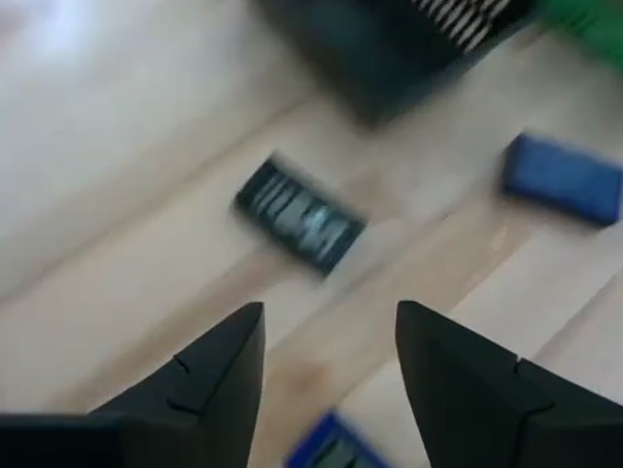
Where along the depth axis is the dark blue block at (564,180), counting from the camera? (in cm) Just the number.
24.7

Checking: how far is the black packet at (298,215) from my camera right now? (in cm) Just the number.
22.9

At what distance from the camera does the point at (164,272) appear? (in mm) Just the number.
224

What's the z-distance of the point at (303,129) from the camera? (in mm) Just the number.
260

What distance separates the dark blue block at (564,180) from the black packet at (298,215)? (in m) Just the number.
0.144

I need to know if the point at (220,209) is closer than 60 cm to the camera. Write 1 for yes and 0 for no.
1

